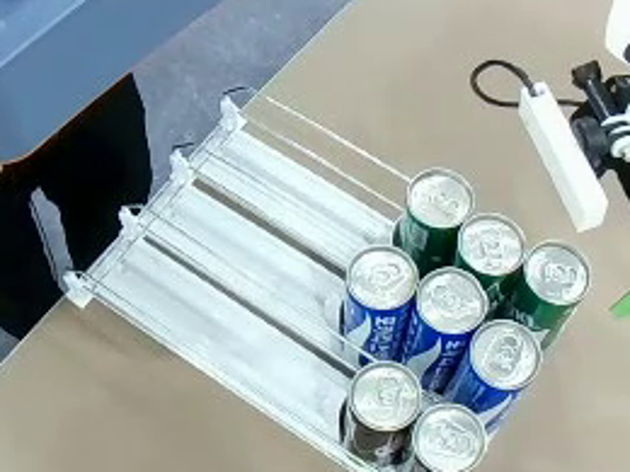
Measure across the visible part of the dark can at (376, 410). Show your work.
Actual size ≈ 4.7 cm
Edge pixels: (348, 403), (413, 421)
Size in the image = √((413 - 348)² + (421 - 403)²) = 67 px
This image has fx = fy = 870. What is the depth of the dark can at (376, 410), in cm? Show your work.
Depth = focal length · actual size / size in the image = 870 · 4.7 / 67 = 61.0 cm
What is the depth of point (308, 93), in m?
0.836
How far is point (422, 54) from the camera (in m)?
0.847
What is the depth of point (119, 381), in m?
0.748
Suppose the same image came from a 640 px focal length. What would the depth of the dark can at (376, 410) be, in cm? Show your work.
Depth = focal length · actual size / size in the image = 640 · 4.7 / 67 = 44.9 cm
